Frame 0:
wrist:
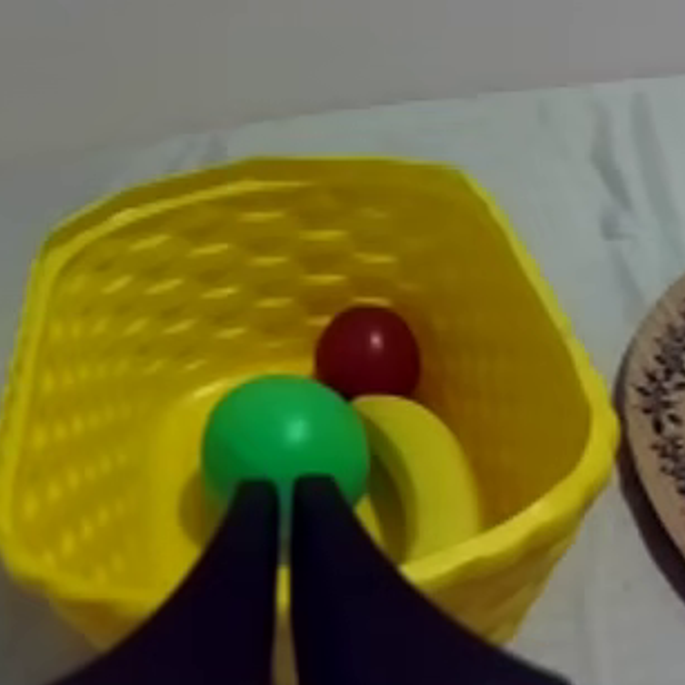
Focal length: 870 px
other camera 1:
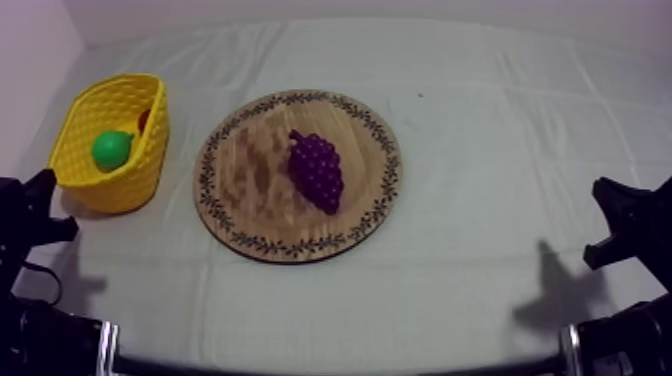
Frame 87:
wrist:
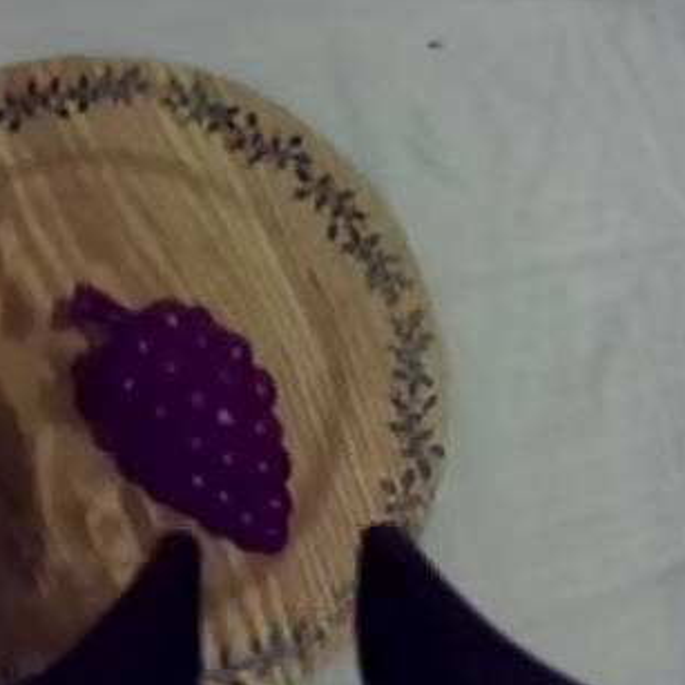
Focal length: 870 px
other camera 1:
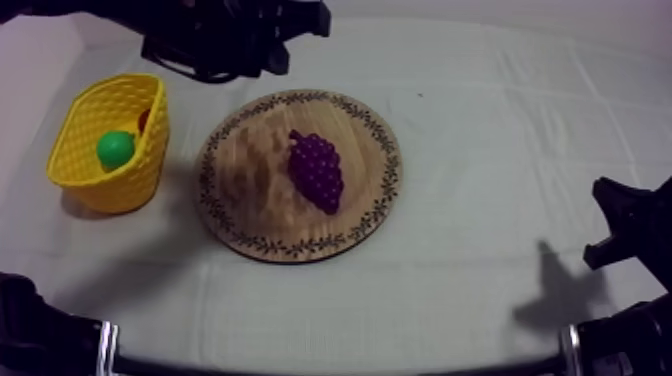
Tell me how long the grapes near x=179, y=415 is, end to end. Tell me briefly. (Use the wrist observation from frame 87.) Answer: Approximately 0.135 meters.
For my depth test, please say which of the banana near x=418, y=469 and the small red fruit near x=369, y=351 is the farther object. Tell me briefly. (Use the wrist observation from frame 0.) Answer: the small red fruit
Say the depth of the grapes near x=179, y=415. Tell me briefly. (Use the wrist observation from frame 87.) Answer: The grapes near x=179, y=415 sits about 0.373 meters away.
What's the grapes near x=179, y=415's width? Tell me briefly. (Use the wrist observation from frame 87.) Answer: roughly 0.083 meters
